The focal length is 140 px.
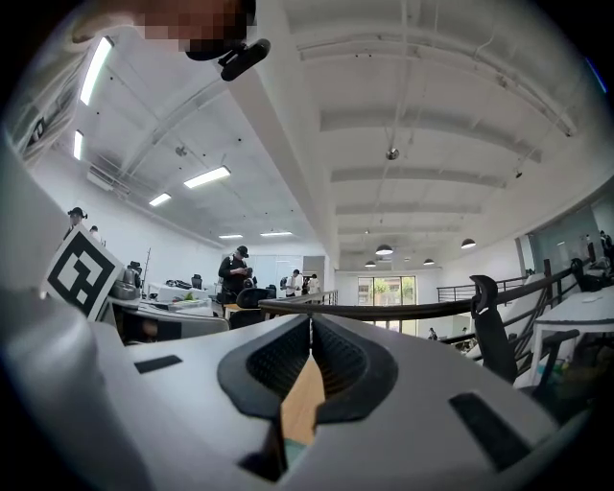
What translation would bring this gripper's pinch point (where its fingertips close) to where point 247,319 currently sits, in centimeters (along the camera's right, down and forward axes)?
(-42.8, 47.6, 79.5)

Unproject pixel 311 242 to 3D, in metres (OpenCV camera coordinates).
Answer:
(0.092, -0.092, 6.283)

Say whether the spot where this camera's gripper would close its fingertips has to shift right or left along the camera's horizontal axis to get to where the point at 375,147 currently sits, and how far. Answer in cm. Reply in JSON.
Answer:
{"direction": "right", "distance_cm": 141.7}

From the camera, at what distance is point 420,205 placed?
4265mm

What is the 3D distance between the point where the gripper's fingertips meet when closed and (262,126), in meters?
1.22

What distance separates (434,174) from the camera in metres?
2.88

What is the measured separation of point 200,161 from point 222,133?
3.640 feet

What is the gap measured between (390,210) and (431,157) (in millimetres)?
2217

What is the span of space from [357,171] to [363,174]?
165 mm

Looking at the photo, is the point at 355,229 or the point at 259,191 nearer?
the point at 259,191

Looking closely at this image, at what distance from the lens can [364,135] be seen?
2367 millimetres

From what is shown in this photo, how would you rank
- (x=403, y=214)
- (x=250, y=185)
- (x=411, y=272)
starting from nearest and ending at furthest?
(x=250, y=185)
(x=403, y=214)
(x=411, y=272)

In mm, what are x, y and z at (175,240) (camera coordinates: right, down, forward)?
(-5613, -169, 4790)

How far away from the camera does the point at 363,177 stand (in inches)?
132.35

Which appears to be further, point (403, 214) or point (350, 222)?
point (350, 222)

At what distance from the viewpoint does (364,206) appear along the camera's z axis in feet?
15.75

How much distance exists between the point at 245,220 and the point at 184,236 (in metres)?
2.84

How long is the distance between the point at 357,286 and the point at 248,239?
19.104 feet

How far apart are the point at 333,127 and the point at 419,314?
2786 mm

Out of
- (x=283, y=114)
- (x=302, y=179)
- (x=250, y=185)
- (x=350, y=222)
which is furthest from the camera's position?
(x=350, y=222)

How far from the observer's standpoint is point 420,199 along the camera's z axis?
397.6 centimetres

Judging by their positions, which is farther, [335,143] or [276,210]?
[276,210]

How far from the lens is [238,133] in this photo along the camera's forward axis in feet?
7.52

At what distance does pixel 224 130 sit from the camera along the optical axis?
2.17 m

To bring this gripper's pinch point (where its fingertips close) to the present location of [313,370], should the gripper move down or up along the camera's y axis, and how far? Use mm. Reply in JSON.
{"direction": "down", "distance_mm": 550}

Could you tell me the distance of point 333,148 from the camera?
2.74 meters

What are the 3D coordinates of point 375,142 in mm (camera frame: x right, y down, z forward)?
(1366, -2101, 2471)
